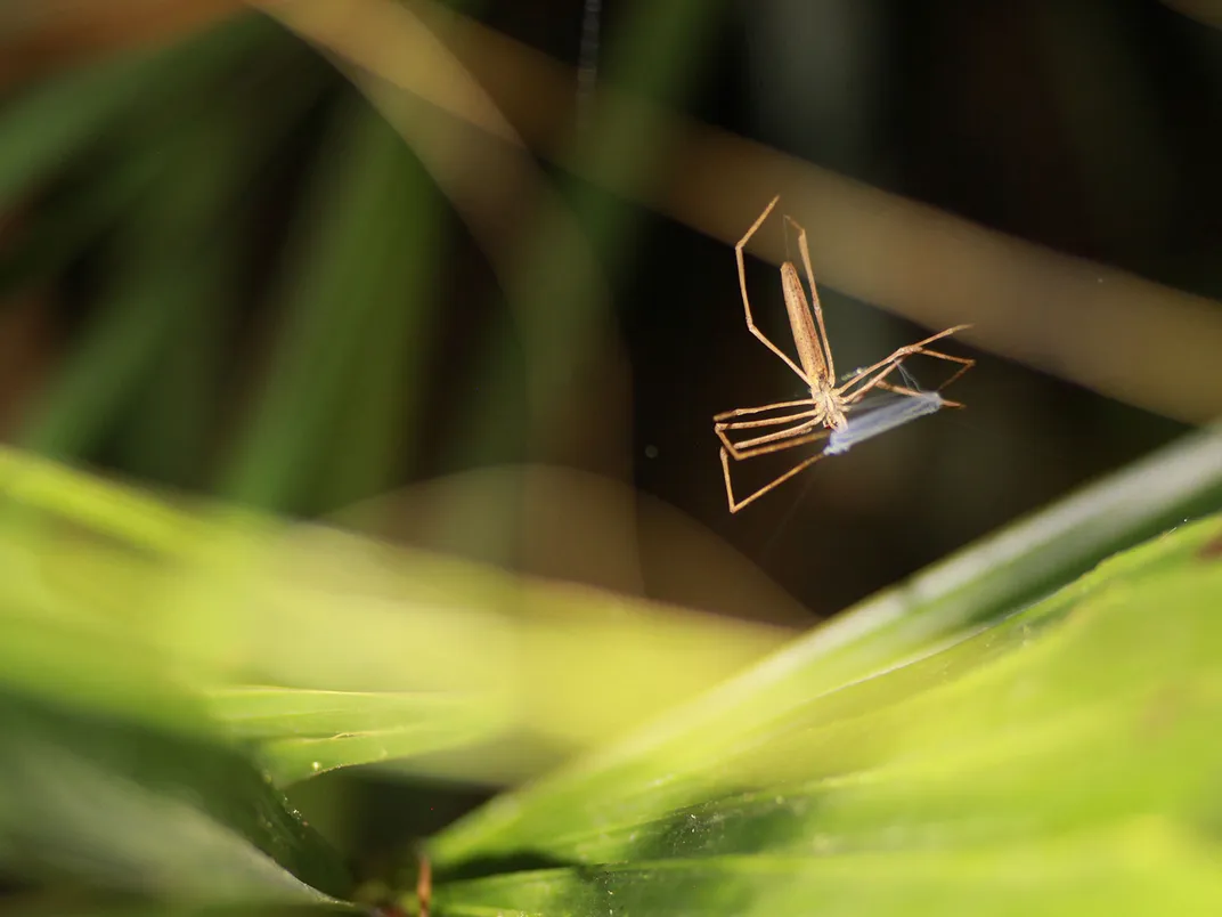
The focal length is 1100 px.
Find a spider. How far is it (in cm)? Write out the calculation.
Location: (811, 373)
Edges: (736, 510), (805, 232)
Apparent size = sqrt((805 - 736)^2 + (510 - 232)^2) = 286 px
Physical size ≈ 4.0 cm
Depth = focal length * physical size / apparent size = 1100 * 4.0 / 286 = 15.4 cm
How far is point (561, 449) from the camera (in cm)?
16.0
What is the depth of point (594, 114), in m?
0.156
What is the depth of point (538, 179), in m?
0.159
